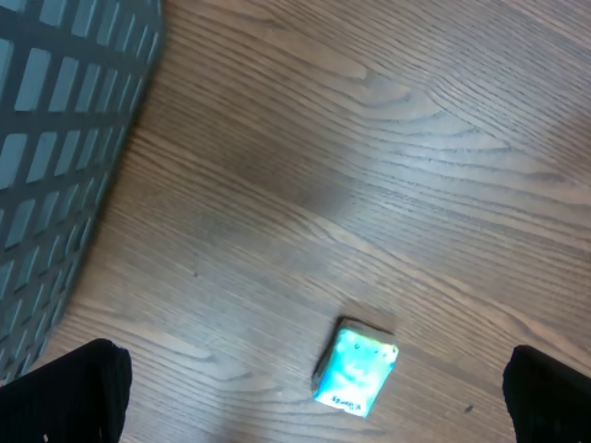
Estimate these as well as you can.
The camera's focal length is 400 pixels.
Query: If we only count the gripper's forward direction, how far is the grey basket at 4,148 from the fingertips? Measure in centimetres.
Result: 8.7
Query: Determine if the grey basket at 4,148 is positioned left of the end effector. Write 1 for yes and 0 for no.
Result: 1
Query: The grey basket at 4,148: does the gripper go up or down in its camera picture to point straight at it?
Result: up
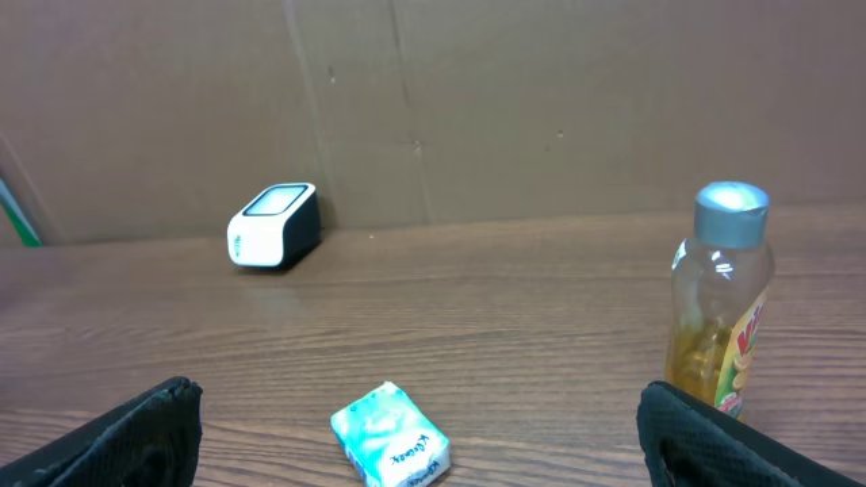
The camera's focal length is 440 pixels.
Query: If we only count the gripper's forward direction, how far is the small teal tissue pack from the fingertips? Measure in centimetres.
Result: 13.2
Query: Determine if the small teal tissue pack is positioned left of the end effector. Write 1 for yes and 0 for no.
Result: 1
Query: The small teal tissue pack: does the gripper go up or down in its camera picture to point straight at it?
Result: down
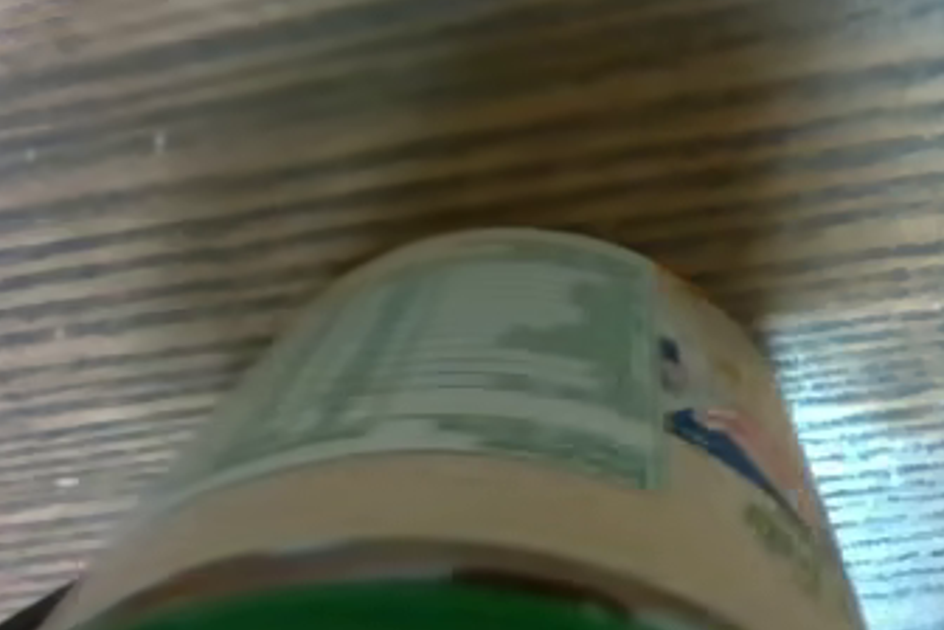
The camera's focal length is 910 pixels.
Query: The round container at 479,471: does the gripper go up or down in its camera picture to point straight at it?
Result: up
